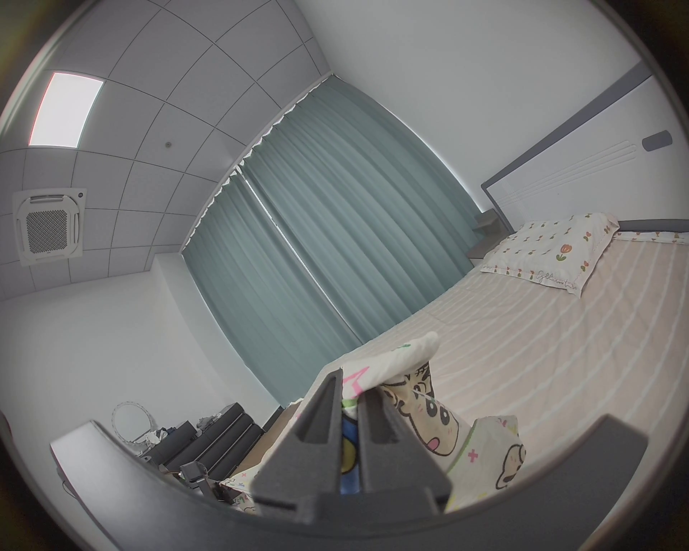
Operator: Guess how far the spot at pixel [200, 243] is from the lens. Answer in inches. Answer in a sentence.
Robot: The spot at pixel [200, 243] appears at a camera distance of 88.9 in.
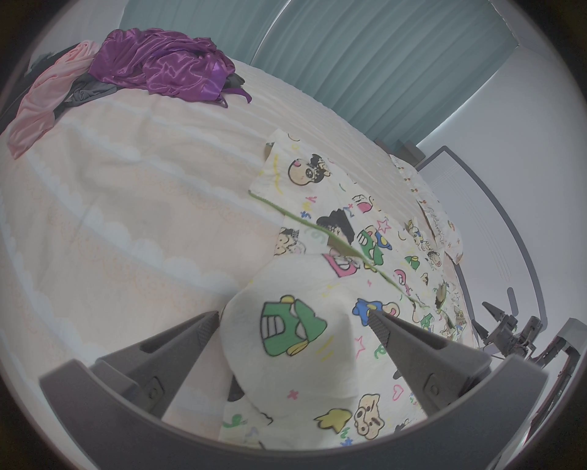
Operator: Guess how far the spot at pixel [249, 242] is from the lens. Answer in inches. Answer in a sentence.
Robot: The spot at pixel [249, 242] appears at a camera distance of 5.0 in.
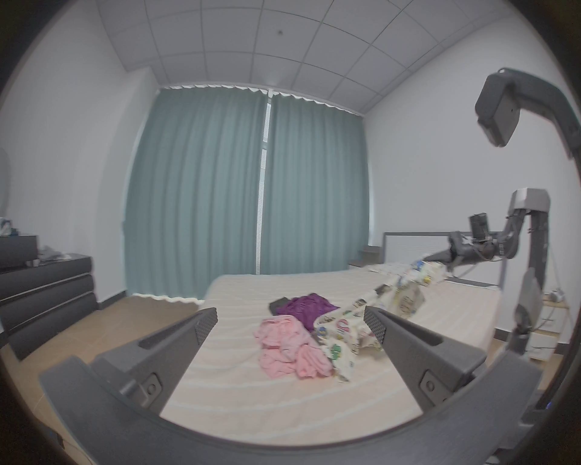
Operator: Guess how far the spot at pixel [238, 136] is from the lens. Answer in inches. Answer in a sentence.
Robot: The spot at pixel [238, 136] appears at a camera distance of 66.8 in.
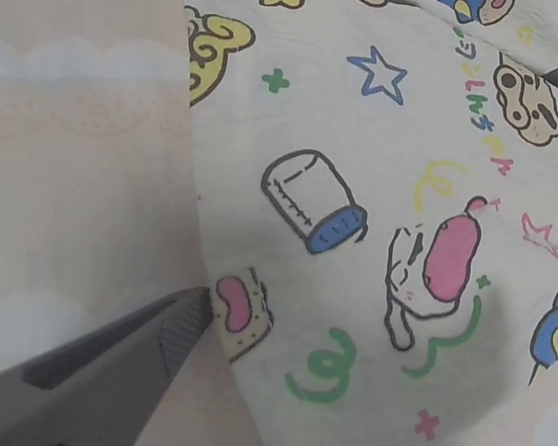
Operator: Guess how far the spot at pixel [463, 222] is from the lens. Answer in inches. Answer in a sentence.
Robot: The spot at pixel [463, 222] appears at a camera distance of 4.8 in.
